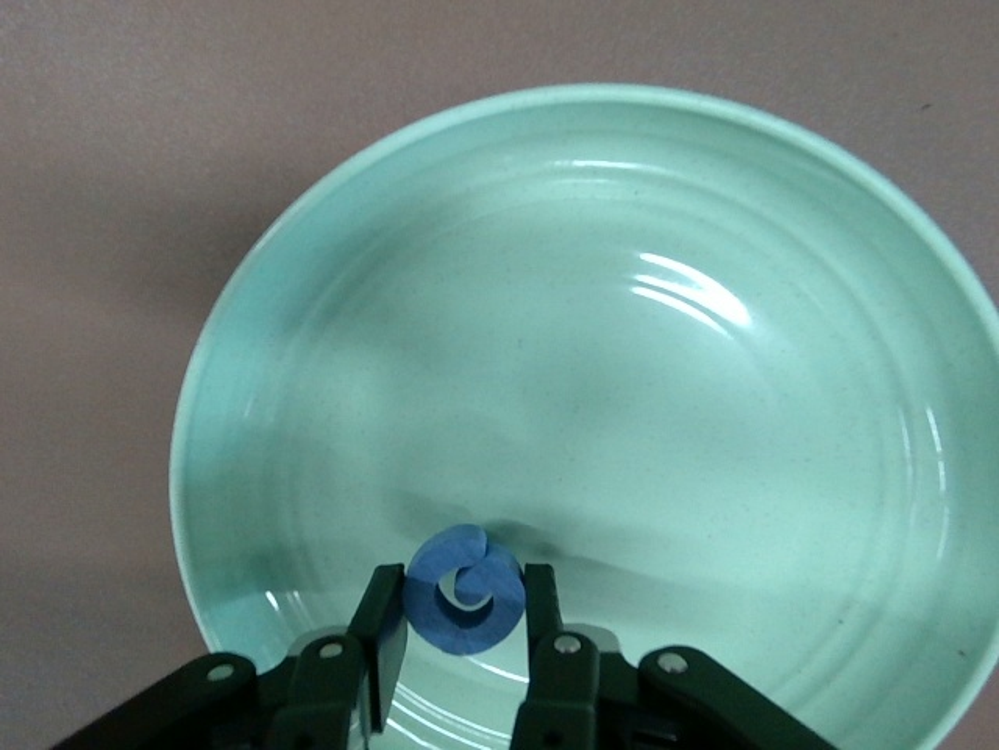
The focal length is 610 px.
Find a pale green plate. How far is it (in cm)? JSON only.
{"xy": [592, 422], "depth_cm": 15.5}
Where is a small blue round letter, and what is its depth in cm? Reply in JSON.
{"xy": [464, 591], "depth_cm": 14.9}
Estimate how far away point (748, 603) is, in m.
0.161
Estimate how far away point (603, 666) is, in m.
0.116
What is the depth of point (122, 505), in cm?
17.4
